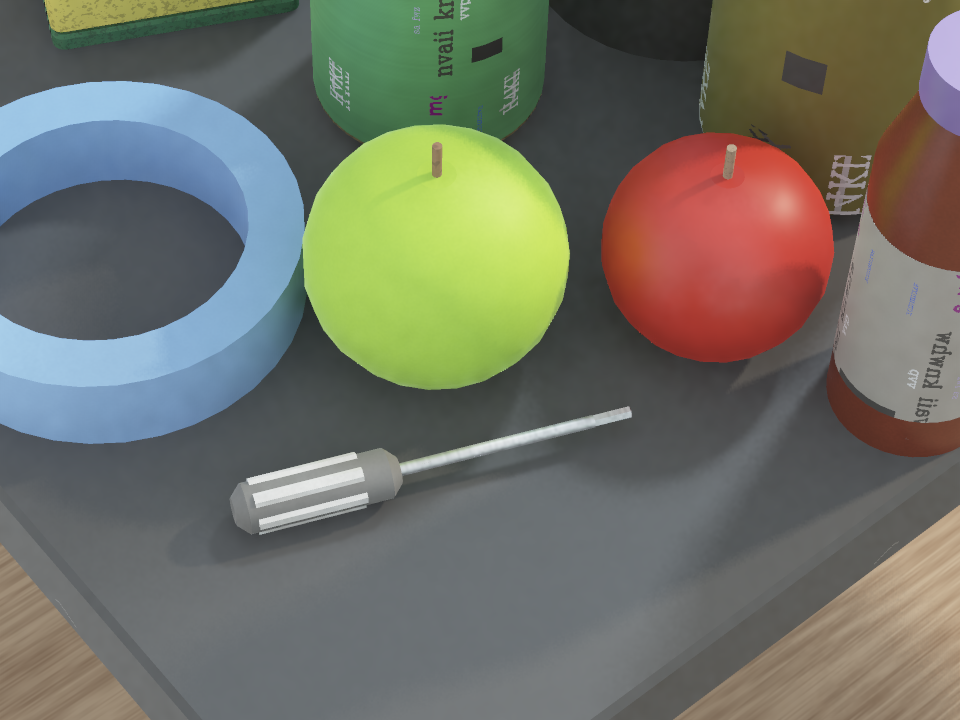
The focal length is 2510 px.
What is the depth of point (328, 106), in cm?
70.3
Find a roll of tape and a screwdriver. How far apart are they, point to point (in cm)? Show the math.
Roll of tape: pixel (195, 345), depth ≈ 63.0 cm
Screwdriver: pixel (364, 478), depth ≈ 62.0 cm
Difference in the image plane ≈ 5.4 cm
Depth difference = 63.0 - 62.0 = 1.0 cm
Total distance = sqrt(difference in the image plane^2 + depth difference^2) = sqrt(5.4^2 + 1.0^2) = 5.5 cm
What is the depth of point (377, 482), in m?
0.62
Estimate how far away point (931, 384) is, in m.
0.62
